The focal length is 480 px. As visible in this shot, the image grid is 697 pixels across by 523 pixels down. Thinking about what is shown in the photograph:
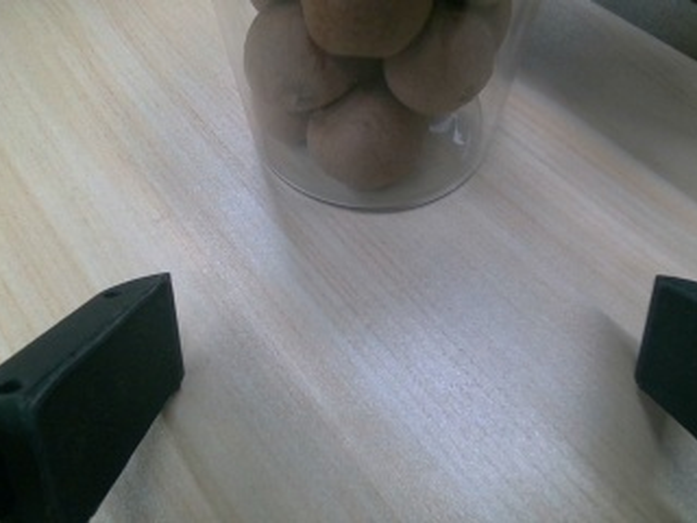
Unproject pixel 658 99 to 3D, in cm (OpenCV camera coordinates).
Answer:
(10.6, -5.5, 15.6)

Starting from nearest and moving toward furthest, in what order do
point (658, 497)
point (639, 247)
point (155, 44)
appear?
1. point (658, 497)
2. point (639, 247)
3. point (155, 44)

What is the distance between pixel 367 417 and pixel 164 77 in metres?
0.131

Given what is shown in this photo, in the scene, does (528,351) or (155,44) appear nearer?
(528,351)

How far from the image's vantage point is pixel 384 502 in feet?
0.330

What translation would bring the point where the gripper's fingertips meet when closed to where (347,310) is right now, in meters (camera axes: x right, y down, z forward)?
(-0.013, 0.006, 0.010)

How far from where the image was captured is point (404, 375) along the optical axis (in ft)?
0.373

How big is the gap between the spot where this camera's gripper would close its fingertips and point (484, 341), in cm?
2.6

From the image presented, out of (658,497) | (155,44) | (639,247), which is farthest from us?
(155,44)

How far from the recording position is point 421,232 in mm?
132

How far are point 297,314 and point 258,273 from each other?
16mm

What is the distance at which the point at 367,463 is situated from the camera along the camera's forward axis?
0.105m

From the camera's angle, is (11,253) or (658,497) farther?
(11,253)

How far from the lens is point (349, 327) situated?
12.0 centimetres

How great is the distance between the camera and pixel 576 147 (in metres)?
0.145

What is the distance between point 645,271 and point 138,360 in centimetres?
12.6

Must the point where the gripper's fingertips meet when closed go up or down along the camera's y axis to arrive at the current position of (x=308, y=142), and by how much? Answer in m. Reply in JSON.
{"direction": "up", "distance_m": 0.037}

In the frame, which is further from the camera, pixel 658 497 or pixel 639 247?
pixel 639 247

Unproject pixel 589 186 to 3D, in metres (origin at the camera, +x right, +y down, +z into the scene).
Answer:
(0.072, -0.022, 0.139)

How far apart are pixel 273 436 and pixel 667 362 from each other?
0.081m

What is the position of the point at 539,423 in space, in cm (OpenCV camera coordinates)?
(4.4, 3.8, 10.8)

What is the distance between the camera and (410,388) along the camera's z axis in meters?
0.112

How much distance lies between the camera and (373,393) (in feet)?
0.367

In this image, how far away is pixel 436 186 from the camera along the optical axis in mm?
130

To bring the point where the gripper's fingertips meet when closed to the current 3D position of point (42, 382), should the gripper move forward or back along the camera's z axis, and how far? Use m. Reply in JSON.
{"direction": "back", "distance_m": 0.055}

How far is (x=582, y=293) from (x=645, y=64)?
99 mm

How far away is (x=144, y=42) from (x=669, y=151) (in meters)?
0.182
